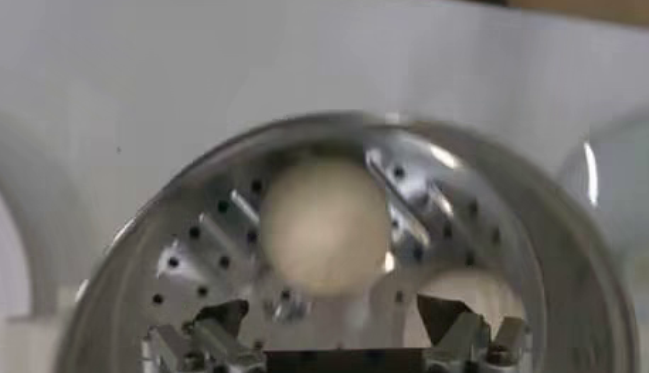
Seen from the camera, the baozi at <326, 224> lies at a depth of 9.0 inches.
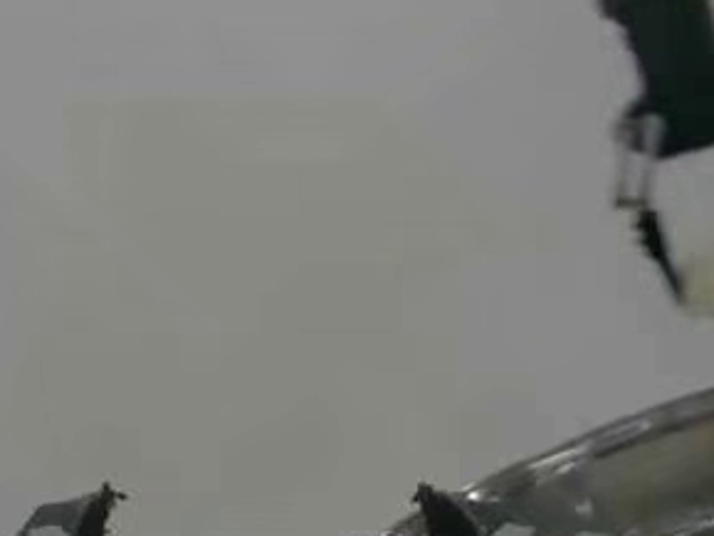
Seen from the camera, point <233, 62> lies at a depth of 30.8 inches.
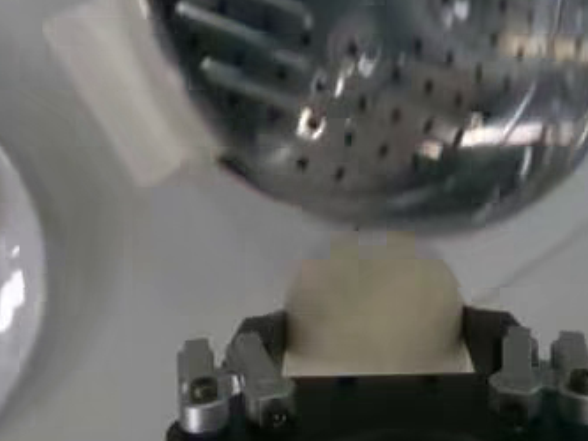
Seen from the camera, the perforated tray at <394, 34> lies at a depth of 13.8 inches.
